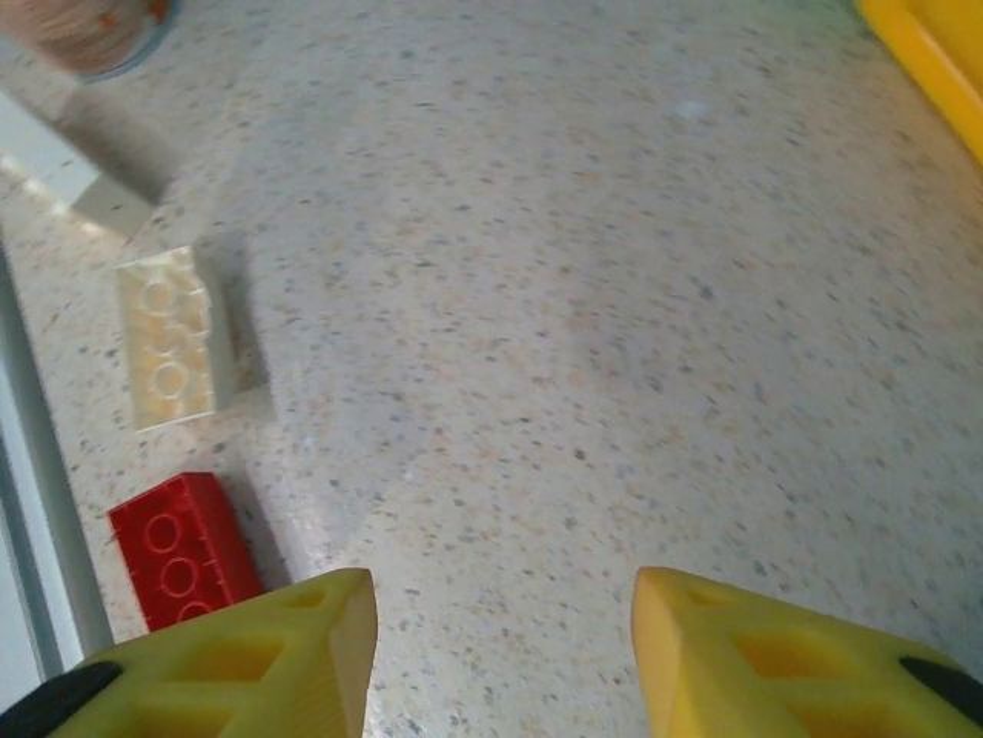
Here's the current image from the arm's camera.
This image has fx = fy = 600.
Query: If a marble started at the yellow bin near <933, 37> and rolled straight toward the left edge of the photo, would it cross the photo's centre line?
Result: yes
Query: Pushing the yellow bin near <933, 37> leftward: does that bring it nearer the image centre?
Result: yes
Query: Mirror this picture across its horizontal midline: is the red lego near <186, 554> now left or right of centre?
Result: left
